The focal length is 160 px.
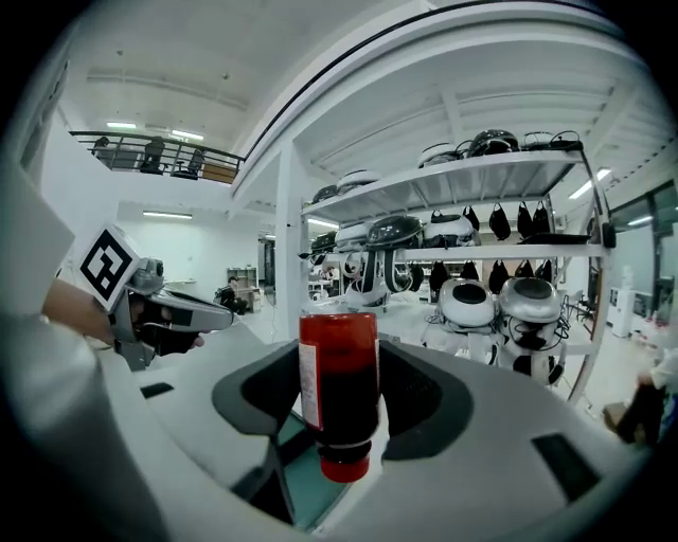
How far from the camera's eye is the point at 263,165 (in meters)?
1.884

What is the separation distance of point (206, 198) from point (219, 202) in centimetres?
33.8

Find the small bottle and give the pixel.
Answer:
(339,387)

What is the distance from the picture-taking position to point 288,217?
4.550 ft

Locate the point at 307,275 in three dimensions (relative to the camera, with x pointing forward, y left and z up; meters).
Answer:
(1.518, 0.318, -0.116)

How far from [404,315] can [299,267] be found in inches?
38.40

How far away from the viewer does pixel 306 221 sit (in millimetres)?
1521

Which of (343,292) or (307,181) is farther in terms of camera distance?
(343,292)

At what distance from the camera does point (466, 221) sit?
0.746 m

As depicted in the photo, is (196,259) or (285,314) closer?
(285,314)

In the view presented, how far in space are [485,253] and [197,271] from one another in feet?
17.090

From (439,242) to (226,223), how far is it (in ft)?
16.892

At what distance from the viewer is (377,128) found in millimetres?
1496

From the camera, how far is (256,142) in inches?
107.74

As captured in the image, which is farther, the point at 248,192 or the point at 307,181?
the point at 248,192

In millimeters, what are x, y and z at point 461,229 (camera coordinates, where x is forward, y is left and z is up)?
(704, -623, 178)

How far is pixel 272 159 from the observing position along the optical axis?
1687 mm

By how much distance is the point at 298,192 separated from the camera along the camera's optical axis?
4.783 feet
